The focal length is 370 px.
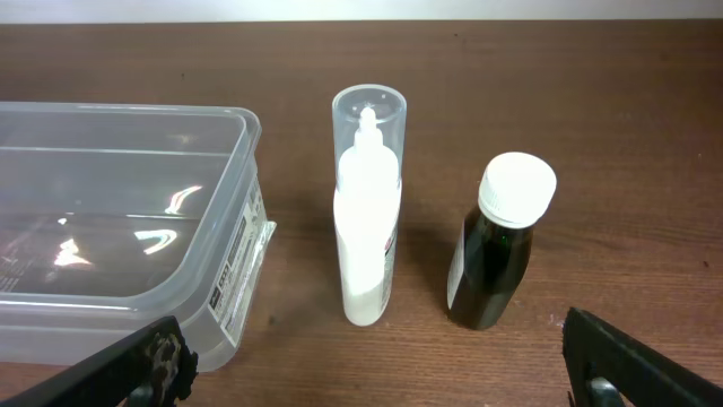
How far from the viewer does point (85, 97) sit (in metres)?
0.427

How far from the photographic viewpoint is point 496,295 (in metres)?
0.191

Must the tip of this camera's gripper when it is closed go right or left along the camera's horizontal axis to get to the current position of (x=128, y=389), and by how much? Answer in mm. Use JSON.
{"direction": "left", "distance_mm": 43}

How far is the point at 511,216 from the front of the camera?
0.517 ft

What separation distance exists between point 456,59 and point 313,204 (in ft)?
0.988

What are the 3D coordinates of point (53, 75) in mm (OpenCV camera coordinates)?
(-391, -163, 466)

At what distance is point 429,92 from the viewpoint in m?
0.417

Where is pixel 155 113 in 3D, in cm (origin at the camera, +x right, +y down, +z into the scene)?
(-13.6, -5.9, 24.4)

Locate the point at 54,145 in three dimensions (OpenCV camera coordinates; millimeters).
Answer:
(-228, -43, 272)

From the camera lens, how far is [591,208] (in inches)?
11.50

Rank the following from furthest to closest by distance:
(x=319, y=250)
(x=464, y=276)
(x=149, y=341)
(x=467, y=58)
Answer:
(x=467, y=58)
(x=319, y=250)
(x=464, y=276)
(x=149, y=341)

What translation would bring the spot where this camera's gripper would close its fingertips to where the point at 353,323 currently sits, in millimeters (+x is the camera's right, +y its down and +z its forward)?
(-3, 41, 135)

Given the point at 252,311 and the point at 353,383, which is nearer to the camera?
the point at 353,383

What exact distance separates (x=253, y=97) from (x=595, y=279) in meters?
0.370

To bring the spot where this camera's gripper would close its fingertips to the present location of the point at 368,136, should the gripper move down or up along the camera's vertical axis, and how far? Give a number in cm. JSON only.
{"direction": "up", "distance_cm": 6.1}

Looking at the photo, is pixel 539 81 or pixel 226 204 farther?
pixel 539 81

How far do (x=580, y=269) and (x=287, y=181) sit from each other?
23.5 cm

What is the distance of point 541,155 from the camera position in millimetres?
337

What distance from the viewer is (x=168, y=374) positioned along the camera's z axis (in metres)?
0.082

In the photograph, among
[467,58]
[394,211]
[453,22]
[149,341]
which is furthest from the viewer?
[453,22]

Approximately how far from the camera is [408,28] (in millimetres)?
539

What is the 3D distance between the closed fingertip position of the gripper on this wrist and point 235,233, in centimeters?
9.4

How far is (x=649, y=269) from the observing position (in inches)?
9.93

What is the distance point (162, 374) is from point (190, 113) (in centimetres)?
19.9

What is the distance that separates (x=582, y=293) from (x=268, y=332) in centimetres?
20.6

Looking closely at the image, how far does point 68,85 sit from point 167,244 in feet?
1.068

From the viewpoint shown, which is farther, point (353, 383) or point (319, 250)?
point (319, 250)
